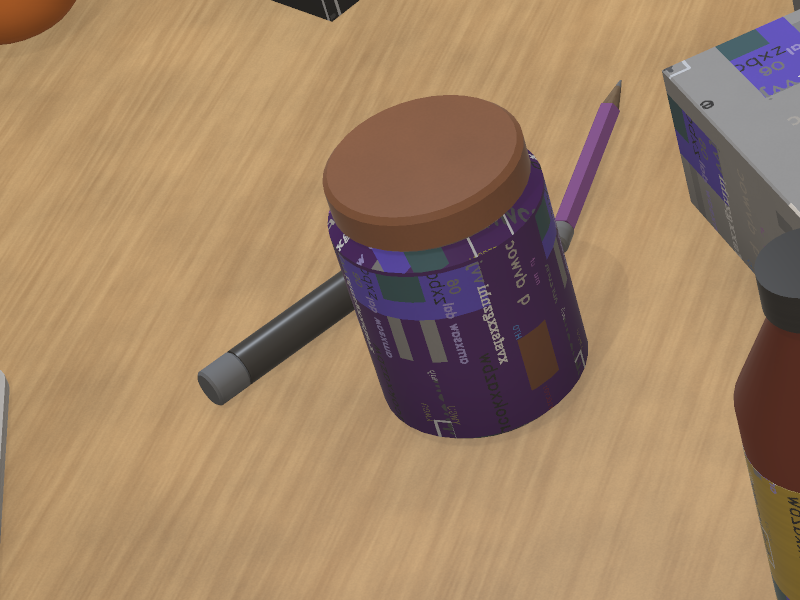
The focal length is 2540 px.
<question>which is deeper the jar at (455, 266) or the pencil at (587, 166)
Options: the jar | the pencil</question>
<answer>the pencil</answer>
<question>Give an estimate of the distance between the jar at (455, 266) and the pencil at (587, 166).
Options: 8.8 cm | 29.6 cm | 4.8 cm | 16.2 cm</question>
<answer>16.2 cm</answer>
<question>Based on this photo, what's the distance between the point at (725, 471) and the point at (733, 543)?
Options: 3.4 cm | 2.1 cm</question>
<answer>3.4 cm</answer>
